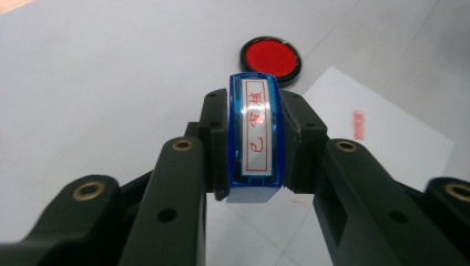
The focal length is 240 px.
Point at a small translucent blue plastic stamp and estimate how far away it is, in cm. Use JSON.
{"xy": [255, 121], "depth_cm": 10.0}
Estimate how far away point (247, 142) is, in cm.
10.0
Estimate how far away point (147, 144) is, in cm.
21.3
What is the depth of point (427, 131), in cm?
24.9
